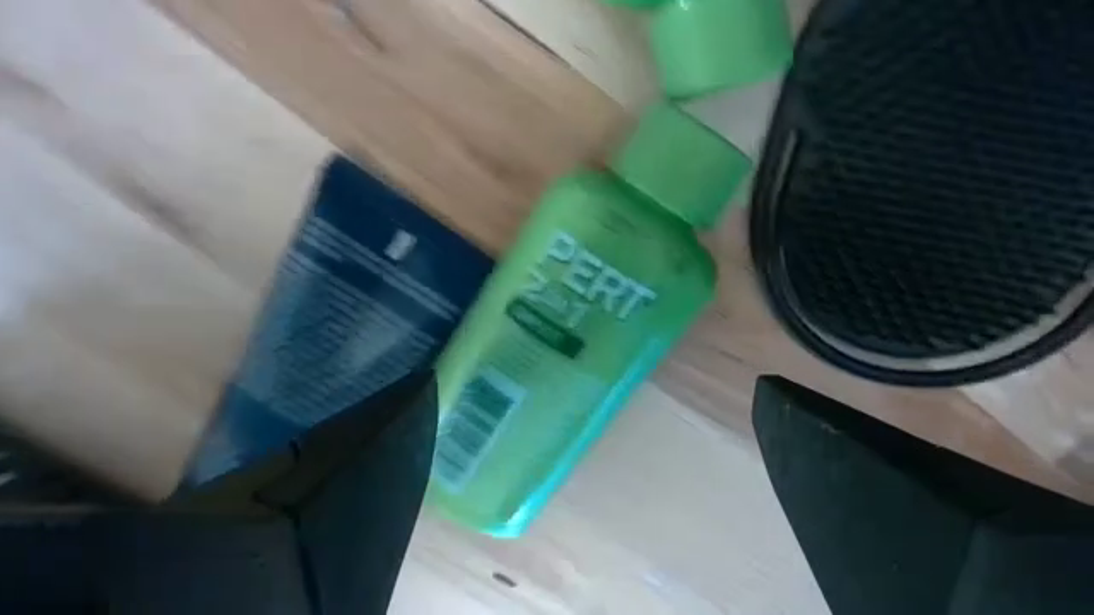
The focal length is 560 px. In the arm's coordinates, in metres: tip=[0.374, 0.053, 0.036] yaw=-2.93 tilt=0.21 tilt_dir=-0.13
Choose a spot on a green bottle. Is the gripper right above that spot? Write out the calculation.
Green bottle: pixel (573, 351)
Spot straight below the gripper: (605, 397)
Offset right in the image ≈ -0.007 m
Offset up in the image ≈ 0.011 m
Image right, in the arm's axes = (cos(yaw), sin(yaw)) = (cos(-2.93), sin(-2.93)) = (-0.978, -0.210)
Image up, in the arm's axes = (-sin(yaw), cos(yaw)) = (0.210, -0.978)
Move = offset right × image right + offset up × image up = -0.007 × (-0.978, -0.210) + 0.011 × (0.210, -0.978) = (0.009, -0.009) m
New position = tip + move = (0.374, 0.053) + (0.009, -0.009) = (0.383, 0.044) m
Distance to move = √(0.009² + (-0.009)²) = 0.013 m
Lined up (within 0.02 m)? 0.013 < 0.02, so yes
